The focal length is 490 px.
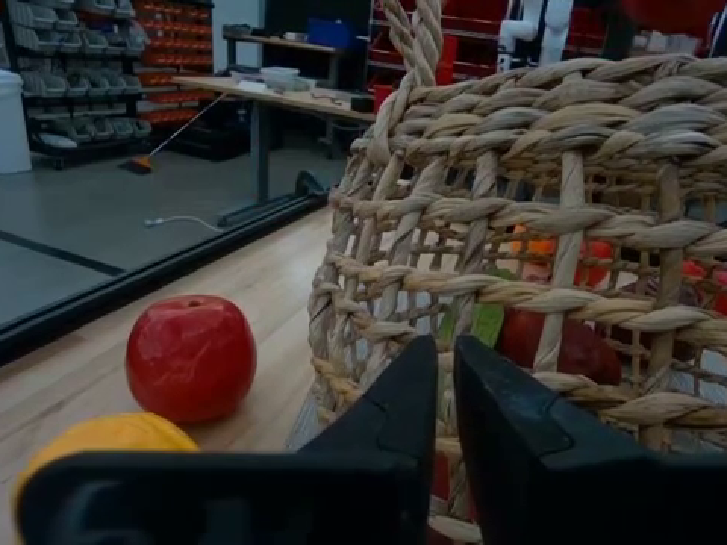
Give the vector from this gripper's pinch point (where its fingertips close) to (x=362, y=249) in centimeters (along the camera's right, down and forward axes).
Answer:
(-2.0, -2.7, 3.2)

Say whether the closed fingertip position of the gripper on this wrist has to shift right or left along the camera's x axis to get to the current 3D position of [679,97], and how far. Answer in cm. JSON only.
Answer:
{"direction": "right", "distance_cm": 5.1}

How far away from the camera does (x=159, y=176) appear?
11.366 feet

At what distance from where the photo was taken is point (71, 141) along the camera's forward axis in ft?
10.96

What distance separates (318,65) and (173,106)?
3.825 ft

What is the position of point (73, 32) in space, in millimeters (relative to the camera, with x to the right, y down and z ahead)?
(-1800, -1498, 3225)

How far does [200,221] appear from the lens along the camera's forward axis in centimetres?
272.2

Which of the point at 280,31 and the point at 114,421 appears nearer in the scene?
the point at 114,421

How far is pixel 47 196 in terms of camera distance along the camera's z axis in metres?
2.87

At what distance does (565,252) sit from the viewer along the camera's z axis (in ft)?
0.36

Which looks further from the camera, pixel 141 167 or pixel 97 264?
pixel 141 167

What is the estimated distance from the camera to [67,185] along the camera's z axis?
308.0 cm

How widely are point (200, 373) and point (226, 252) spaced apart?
0.30m

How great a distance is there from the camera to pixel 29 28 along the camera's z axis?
301.8cm

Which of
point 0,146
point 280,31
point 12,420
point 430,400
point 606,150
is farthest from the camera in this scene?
point 280,31

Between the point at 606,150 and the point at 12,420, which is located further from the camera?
the point at 12,420

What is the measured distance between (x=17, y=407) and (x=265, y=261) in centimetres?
29.9

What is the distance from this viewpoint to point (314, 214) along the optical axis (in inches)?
30.57

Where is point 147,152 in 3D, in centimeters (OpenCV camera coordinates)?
(-162.5, -91.2, 387.4)

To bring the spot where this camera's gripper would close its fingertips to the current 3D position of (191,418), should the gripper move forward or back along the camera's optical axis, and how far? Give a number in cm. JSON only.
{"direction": "forward", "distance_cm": 20.8}

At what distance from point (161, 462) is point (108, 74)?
409.1 cm

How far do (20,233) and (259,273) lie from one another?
2.33m

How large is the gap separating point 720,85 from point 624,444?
9.3cm

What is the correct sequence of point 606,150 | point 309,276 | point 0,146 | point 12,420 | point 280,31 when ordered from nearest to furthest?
point 606,150 → point 12,420 → point 309,276 → point 0,146 → point 280,31

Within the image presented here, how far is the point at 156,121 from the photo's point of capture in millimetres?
3838

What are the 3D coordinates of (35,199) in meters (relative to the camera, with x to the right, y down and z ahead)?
(-1.762, -0.396, 2.803)

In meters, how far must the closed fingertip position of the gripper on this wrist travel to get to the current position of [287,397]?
0.28
